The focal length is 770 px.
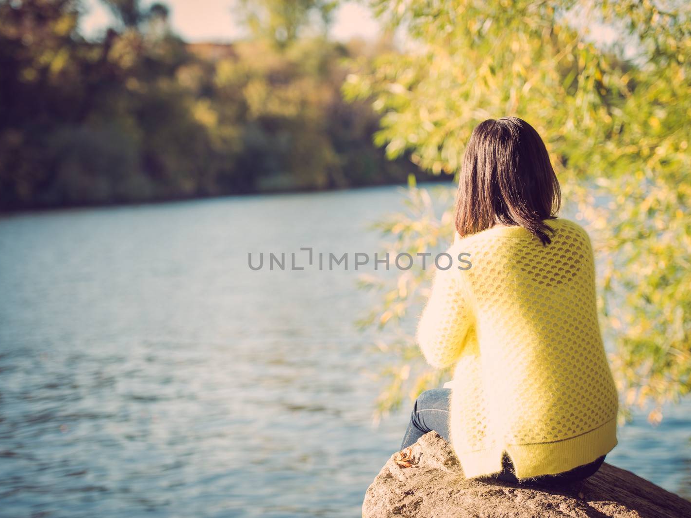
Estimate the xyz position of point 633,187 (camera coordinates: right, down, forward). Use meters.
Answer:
(2.22, -0.55, 5.91)

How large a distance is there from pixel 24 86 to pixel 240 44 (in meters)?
30.0

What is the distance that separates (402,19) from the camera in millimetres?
6310

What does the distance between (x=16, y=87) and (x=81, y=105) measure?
15.3 feet

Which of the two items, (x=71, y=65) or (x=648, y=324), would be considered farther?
(x=71, y=65)

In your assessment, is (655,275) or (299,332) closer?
(655,275)

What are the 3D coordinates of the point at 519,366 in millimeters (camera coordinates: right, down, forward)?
(629, 390, 2769)

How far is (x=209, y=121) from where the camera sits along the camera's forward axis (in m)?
58.3

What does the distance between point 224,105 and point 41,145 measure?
61.4ft

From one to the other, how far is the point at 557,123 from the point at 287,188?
5644cm

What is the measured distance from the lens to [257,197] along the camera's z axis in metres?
58.5

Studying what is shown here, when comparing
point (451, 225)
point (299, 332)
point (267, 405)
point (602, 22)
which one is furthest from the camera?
point (299, 332)

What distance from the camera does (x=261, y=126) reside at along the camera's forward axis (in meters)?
62.3

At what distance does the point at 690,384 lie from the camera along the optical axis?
20.8 ft

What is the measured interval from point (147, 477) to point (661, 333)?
5017mm

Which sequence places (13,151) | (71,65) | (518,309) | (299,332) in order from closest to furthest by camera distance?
(518,309), (299,332), (13,151), (71,65)

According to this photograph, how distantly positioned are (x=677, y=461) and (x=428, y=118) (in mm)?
4077

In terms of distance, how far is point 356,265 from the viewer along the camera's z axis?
20998 millimetres

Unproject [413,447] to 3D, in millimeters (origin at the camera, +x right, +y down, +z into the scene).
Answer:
(312, 868, 3538)

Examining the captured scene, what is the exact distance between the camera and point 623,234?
619 centimetres

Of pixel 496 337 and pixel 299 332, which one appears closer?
pixel 496 337

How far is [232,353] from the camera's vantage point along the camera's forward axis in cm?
1298

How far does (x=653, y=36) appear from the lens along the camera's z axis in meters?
5.03
